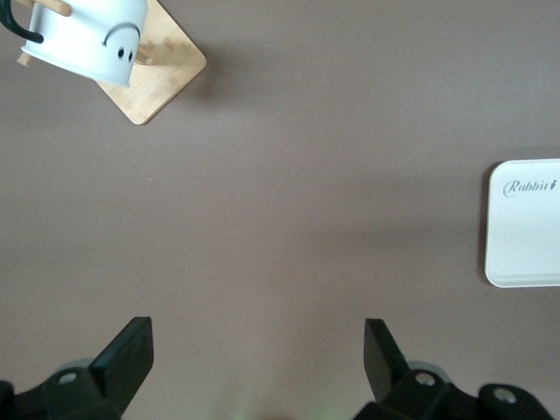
How far off are the gripper fingertips from the cup (centimeters)? No need to be exact. Tell me briefly. -> Estimated at 29cm.
